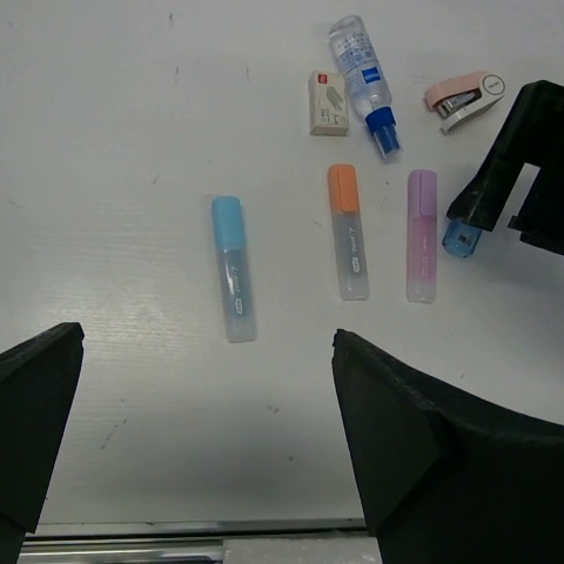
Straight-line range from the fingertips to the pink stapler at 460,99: 39.0 cm.
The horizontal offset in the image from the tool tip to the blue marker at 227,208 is 0.7 cm to the right.
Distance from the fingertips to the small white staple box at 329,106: 32.3 cm.
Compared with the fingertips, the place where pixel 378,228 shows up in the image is higher.
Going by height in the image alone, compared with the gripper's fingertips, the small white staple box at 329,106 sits higher.
